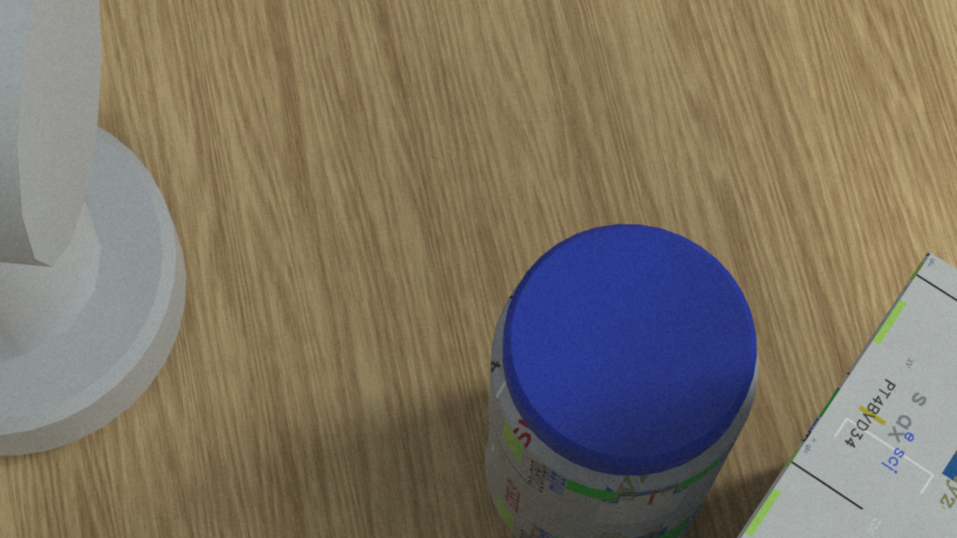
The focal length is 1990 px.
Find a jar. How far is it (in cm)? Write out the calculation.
Pixel: (617, 386)
Endpoints: (490, 381), (757, 381)
Size in the image = 757 − 490 = 267 px
True size ≈ 7.4 cm
Depth = focal length × true size / size in the image = 1990 × 7.4 / 267 = 55.2 cm
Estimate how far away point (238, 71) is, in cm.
72.4
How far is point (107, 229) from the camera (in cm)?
66.5
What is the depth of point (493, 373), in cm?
55.7
